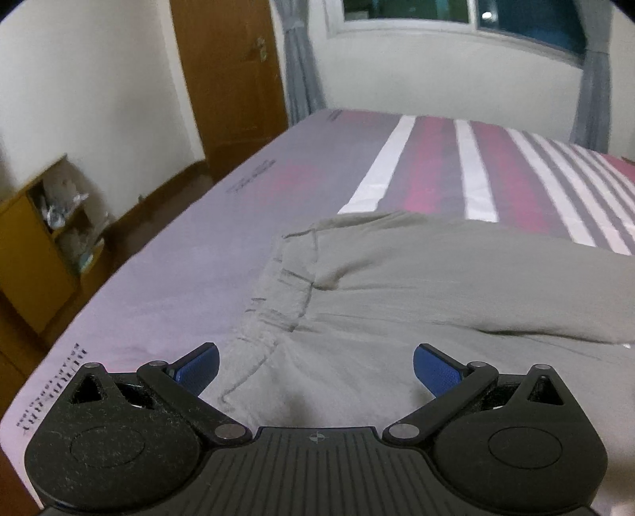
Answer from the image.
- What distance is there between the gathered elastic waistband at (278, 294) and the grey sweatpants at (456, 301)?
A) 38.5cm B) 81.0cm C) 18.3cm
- C) 18.3cm
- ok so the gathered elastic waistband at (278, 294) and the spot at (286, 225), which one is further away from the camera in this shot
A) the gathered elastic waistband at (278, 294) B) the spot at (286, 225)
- B) the spot at (286, 225)
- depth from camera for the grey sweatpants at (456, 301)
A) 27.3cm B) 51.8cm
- A) 27.3cm
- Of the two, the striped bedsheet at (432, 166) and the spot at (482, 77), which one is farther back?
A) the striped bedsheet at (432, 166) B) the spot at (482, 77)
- B) the spot at (482, 77)
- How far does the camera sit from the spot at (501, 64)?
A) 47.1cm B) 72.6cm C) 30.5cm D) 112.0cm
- D) 112.0cm
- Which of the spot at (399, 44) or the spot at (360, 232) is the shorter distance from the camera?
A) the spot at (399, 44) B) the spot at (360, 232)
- B) the spot at (360, 232)
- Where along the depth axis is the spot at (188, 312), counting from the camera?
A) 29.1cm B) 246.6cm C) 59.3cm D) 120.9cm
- A) 29.1cm
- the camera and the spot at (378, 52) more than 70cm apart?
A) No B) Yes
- B) Yes
